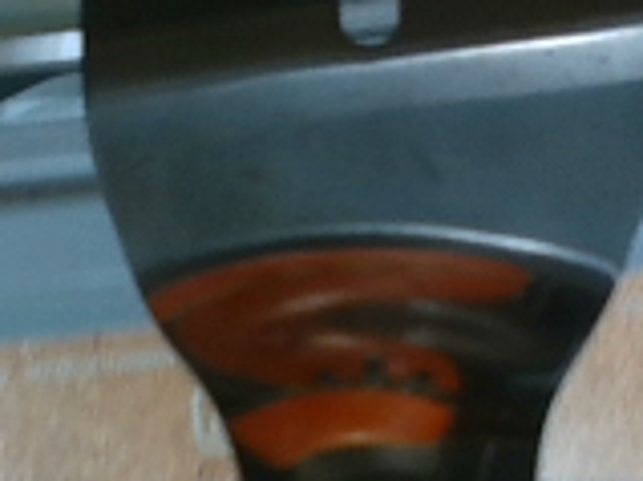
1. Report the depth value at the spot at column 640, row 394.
The depth is 0.266 meters.
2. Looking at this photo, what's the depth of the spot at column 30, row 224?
It's about 0.191 meters away.
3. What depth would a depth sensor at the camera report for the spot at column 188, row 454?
Depth: 0.260 meters.
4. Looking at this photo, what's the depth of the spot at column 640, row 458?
It's roughly 0.265 meters from the lens.
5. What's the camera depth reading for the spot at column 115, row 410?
That's 0.260 meters.
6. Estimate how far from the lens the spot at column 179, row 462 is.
The camera is 0.260 meters from the spot at column 179, row 462.
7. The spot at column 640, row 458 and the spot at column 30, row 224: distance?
I get 0.144 meters.
